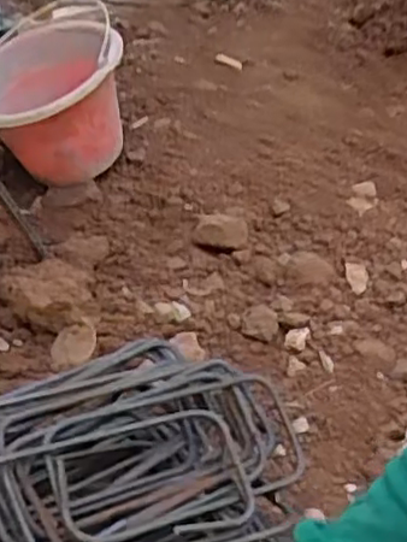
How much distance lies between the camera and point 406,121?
139.3cm

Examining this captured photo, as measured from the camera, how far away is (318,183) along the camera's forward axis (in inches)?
50.80

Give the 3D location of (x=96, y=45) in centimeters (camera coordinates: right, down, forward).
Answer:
(-19.3, -40.7, 139.8)

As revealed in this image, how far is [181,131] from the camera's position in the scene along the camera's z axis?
1.48 metres

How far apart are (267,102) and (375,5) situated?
0.41 meters

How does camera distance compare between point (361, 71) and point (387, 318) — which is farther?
point (361, 71)

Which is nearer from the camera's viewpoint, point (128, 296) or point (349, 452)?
point (349, 452)

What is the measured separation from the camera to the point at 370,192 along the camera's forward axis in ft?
4.16

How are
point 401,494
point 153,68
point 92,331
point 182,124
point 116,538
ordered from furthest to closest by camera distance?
point 153,68, point 182,124, point 92,331, point 116,538, point 401,494

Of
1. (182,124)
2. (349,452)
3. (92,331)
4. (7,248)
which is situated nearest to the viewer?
(349,452)

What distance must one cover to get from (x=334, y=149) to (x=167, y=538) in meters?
0.86

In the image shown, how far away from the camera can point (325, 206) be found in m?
1.24

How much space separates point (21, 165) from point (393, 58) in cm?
75.2

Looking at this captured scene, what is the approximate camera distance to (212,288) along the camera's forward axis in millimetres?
1118

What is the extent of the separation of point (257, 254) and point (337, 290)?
14.1 centimetres

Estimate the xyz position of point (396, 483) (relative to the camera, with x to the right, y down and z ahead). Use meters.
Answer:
(0.102, 0.113, 0.414)

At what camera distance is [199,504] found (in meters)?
0.70

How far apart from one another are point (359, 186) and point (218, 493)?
69.5 centimetres

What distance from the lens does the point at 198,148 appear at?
142.1 cm

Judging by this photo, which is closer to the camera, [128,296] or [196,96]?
[128,296]

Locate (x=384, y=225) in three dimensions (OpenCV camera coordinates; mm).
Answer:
(274, -68, 1192)

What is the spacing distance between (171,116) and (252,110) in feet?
0.53

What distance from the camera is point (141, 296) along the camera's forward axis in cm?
111.1
